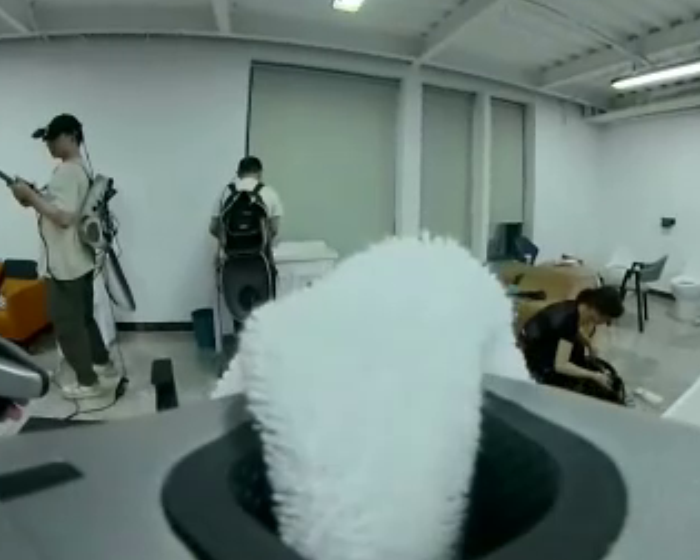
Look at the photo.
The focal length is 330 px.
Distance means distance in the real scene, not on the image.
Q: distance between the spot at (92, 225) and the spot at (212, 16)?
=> About 211 centimetres, straight-line.
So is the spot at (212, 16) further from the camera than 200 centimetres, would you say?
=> yes
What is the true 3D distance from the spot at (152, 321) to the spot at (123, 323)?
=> 29 centimetres
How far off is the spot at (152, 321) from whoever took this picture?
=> The depth is 314 centimetres.
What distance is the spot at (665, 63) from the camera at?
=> Close to 213 centimetres.
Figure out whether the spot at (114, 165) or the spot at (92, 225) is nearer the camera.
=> The spot at (92, 225).
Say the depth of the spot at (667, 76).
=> Depth: 198 centimetres.
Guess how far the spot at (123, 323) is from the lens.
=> That's 307 centimetres.
